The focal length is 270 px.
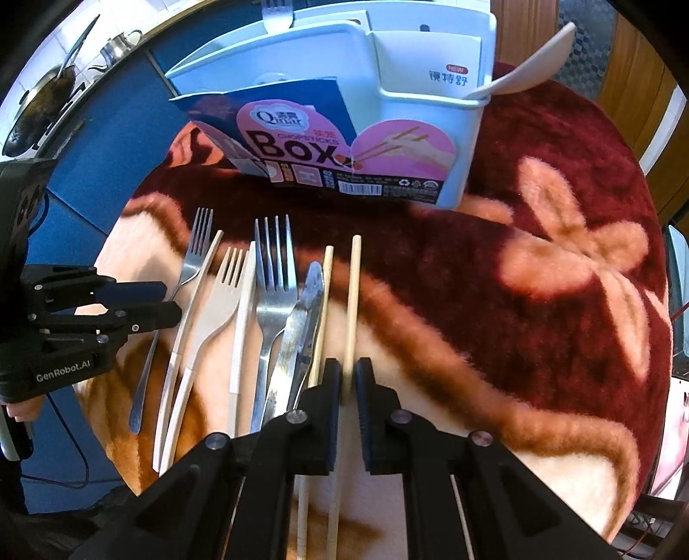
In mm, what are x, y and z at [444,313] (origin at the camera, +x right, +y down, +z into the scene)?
(48, 7, 122)

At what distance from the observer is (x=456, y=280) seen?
12.6 cm

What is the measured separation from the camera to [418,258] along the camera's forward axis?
0.440 ft

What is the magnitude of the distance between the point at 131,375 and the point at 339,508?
0.177 metres

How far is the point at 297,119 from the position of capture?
0.097m

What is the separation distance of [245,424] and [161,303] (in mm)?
95

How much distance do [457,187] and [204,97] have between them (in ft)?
0.487

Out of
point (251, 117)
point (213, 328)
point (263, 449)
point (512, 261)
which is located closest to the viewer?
point (263, 449)

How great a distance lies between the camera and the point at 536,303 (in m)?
0.113

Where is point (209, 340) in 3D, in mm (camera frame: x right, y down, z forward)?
(-82, 25, 143)

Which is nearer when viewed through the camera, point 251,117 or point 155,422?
point 251,117

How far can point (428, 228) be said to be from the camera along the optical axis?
13.9 cm

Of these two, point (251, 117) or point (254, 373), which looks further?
point (254, 373)

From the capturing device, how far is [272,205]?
16.6cm

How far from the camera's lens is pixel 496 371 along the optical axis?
0.108 meters

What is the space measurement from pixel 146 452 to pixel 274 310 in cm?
15.1

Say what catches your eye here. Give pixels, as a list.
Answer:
- pale spoon [529,73]

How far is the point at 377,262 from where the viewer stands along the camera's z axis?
0.452ft
